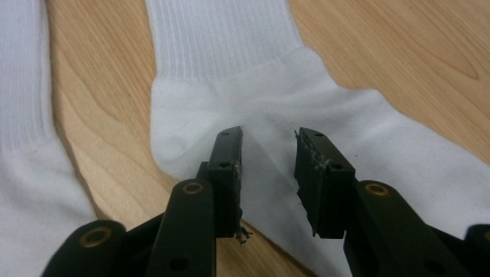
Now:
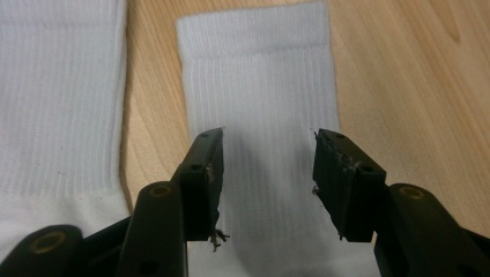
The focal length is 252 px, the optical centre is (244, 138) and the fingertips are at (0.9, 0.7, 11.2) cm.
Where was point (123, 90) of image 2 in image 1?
[47, 42]
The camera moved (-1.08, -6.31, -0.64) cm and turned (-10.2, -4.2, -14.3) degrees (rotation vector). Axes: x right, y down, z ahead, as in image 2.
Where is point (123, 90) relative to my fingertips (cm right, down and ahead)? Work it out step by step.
In image 1: (47, 42)
Lens distortion: small
With the camera's turn undone = (47, 42) rotated by (10.2, 4.2, 14.3) degrees = (93, -55)
Parallax in y = -55 - 90 = -145 px
Pixels from centre = -55 - 138 = -193 px
Depth = (focal length * move down - pixels from centre * move ahead) / parallax = (252 * (-6.31) - (-193) * (-0.64)) / (-145) = (-1590.12 - 123.52) / (-145) = -1713.64 / (-145) = 11.8 cm
Right of the camera = (x - centre x) * depth / focal length = (123 - 244) * 11.8 / 252 = -5.7 cm
Down from the camera = (y - centre y) * depth / focal length = (90 - 138) * 11.8 / 252 = -2.2 cm
From the fingertips = (right, down, depth) - fingertips = (-5.7, -2.2, 11.8) - (0.9, 0.7, 11.2) = (-6.6, -2.9, 0.6) cm
If I closed now, would that point be between the fingertips? no
